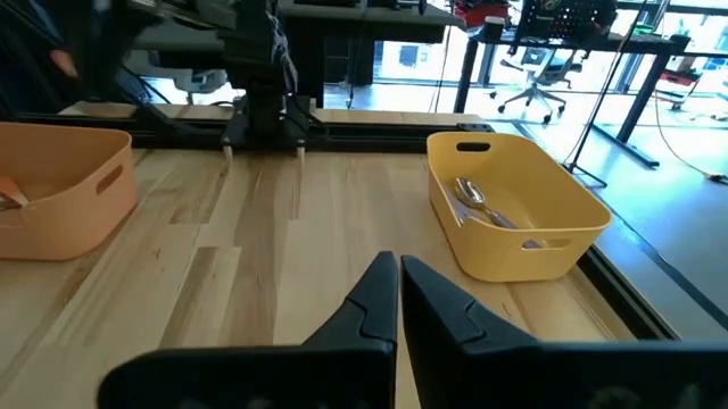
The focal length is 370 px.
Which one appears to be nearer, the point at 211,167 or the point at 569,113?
the point at 211,167

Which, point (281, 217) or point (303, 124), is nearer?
point (281, 217)

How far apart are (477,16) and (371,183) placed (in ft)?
6.943

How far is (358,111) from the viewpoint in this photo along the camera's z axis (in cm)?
71.0

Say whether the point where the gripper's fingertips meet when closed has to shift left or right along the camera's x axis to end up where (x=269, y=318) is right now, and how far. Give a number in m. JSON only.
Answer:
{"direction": "left", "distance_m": 0.098}

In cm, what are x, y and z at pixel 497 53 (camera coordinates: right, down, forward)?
(114.7, -137.0, 332.2)

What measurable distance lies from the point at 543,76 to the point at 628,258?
6.325ft

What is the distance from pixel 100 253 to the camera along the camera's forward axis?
1.190 ft

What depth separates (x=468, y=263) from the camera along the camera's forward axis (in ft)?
1.199

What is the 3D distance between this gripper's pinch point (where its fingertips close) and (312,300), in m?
0.246

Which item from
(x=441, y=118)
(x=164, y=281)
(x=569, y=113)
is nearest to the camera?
(x=164, y=281)

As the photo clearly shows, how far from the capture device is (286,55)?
509 mm

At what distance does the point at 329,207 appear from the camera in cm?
46.0

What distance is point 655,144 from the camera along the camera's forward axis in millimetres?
2993

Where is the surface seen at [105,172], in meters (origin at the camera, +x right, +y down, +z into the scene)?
(-0.256, -0.032, 0.351)

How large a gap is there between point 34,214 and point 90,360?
0.135 metres

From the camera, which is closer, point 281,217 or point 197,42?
point 281,217

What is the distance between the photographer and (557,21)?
1994 millimetres

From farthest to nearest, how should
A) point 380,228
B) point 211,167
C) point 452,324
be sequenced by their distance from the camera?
1. point 211,167
2. point 380,228
3. point 452,324

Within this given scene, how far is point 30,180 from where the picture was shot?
0.432 meters

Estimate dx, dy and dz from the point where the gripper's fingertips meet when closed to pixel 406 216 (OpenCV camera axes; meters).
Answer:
(0.033, -0.004, 0.347)

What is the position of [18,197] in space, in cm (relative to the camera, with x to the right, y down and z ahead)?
(-39.7, -0.9, 41.0)

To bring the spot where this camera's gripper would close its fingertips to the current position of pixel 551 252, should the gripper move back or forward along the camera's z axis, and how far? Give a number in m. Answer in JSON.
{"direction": "forward", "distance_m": 0.233}

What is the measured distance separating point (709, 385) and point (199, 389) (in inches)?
1.96

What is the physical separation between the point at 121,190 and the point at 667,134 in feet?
13.264

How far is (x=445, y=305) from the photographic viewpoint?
7.2 cm

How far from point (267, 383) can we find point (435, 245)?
0.388 meters
